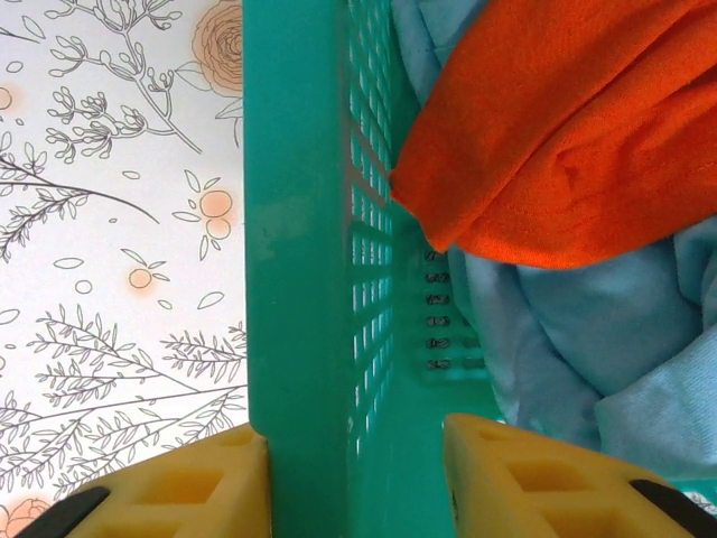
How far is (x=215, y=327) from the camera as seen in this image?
178 mm

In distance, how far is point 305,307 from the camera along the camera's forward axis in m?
0.076

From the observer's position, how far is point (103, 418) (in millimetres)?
175

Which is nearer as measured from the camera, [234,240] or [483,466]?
[483,466]

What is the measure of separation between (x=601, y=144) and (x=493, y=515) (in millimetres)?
112

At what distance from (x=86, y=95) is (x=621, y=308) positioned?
211 millimetres

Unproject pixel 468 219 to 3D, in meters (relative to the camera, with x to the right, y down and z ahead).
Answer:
(0.033, -0.015, 0.134)

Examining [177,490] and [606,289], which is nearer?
[177,490]

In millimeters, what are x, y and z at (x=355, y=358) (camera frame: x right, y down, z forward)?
(-1, 18, 86)

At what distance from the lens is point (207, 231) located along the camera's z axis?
0.581 feet

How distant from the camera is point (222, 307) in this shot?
17.8cm

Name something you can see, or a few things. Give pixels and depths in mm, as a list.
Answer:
- light blue cloth [583, 337]: 137 mm
- basket [294, 224]: 76 mm

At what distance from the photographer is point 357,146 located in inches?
3.67

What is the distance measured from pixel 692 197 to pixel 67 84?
0.737ft

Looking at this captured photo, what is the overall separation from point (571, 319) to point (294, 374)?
0.101m

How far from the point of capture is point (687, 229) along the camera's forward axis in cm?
12.5

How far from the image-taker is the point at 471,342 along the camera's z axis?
6.59 inches

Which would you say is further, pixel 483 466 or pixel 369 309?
pixel 369 309
